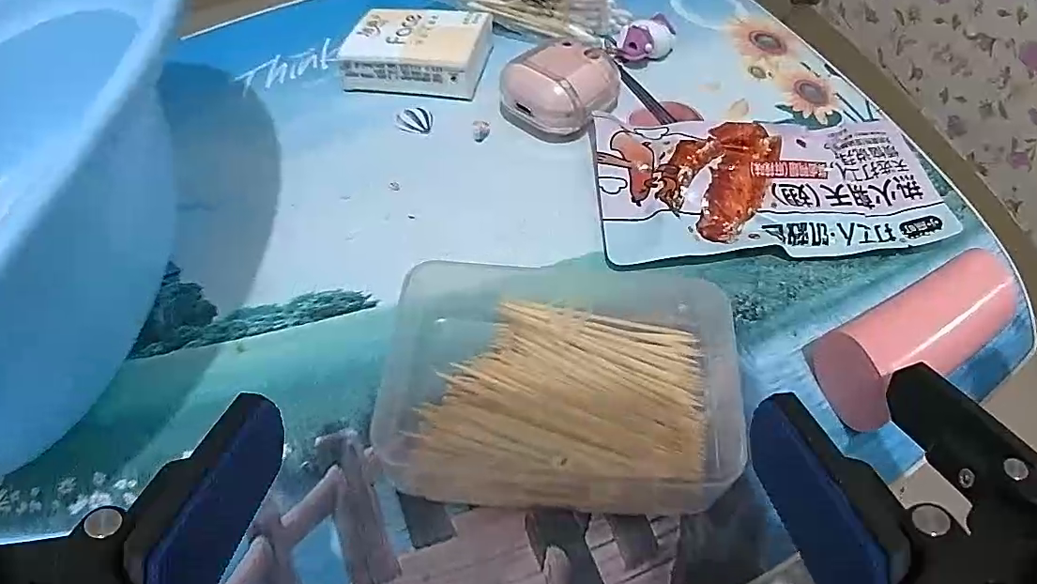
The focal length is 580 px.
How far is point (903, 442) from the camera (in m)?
0.151
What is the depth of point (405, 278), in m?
0.195
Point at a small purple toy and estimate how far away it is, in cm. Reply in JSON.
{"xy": [650, 38], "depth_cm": 26.4}
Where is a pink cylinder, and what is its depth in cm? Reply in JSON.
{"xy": [937, 323], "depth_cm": 14.9}
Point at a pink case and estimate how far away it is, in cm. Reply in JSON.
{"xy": [556, 85], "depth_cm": 22.1}
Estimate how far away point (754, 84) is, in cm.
26.9
